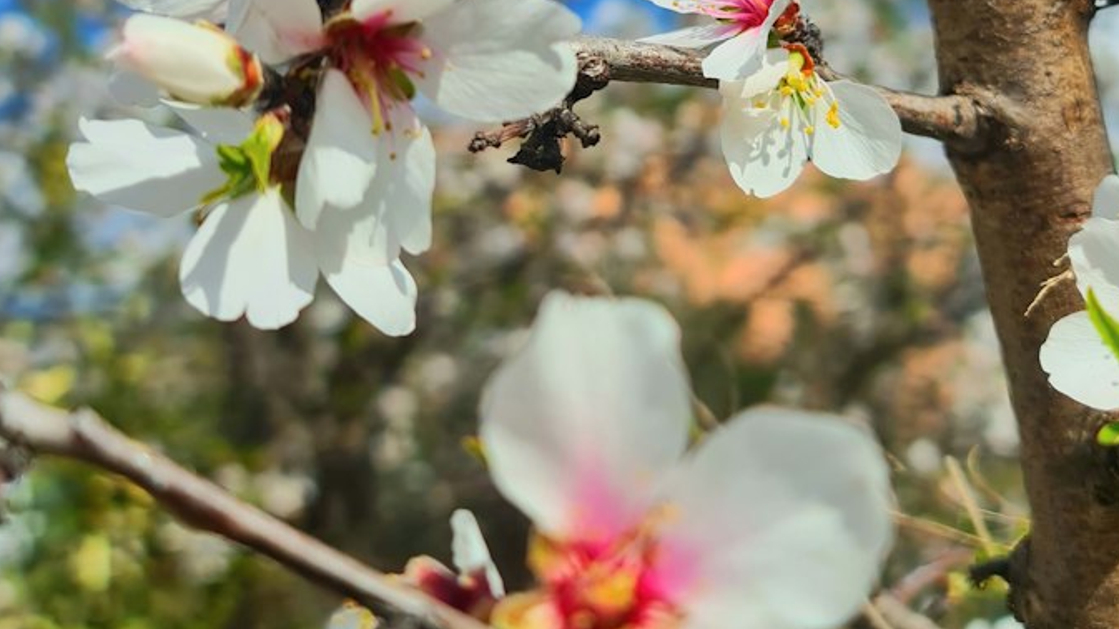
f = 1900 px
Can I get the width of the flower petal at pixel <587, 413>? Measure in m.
0.017
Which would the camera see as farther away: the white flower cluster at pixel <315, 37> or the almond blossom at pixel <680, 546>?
white flower cluster
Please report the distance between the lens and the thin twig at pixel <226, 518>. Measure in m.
0.147
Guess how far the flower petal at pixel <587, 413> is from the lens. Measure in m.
0.156
